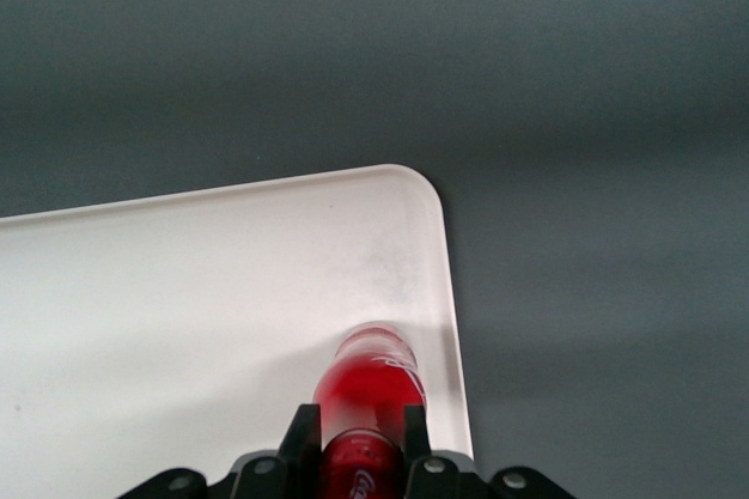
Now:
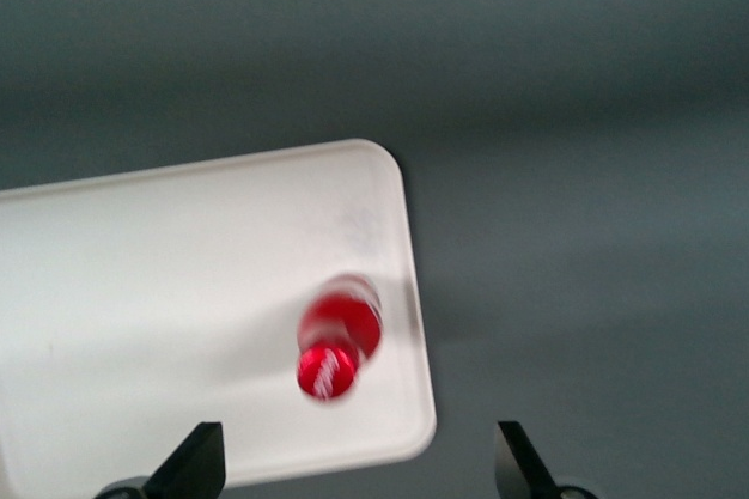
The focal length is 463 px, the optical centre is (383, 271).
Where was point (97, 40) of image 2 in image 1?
[85, 46]
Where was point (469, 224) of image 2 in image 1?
[521, 265]
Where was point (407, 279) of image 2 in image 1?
[446, 329]
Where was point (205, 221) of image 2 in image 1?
[206, 260]
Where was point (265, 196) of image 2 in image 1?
[277, 231]
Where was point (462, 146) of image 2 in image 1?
[513, 172]
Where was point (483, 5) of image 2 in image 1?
[541, 6]
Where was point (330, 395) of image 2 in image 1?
out of view
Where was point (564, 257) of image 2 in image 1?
[634, 306]
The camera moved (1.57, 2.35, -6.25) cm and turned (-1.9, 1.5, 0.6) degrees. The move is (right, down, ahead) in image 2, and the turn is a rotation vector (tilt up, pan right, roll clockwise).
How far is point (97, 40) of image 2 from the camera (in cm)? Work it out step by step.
Match in image 1: (85, 46)
Lens distortion: small
Without the rotation = (85, 46) rotated by (1.9, -1.5, -0.6) degrees = (60, 26)
Disparity in x = 60 - 97 = -37 px
Pixels from centre = 60 - 383 = -323 px
Depth = (focal length * move right - pixels from centre * move ahead) / disparity = (463 * 1.57 - (-323) * (-6.25)) / (-37) = (726.91 - 2018.75) / (-37) = -1291.84 / (-37) = 34.9 cm
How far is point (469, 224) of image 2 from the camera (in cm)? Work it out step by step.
Match in image 1: (521, 265)
Lens distortion: small
Without the rotation = (521, 265) rotated by (1.9, -1.5, -0.6) degrees = (508, 248)
Disparity in x = 508 - 469 = 39 px
Pixels from centre = 508 - 383 = 125 px
Depth = (focal length * move right - pixels from centre * move ahead) / disparity = (463 * 1.57 - 125 * (-6.25)) / 39 = (726.91 - (-781.25)) / 39 = 1508.16 / 39 = 38.7 cm
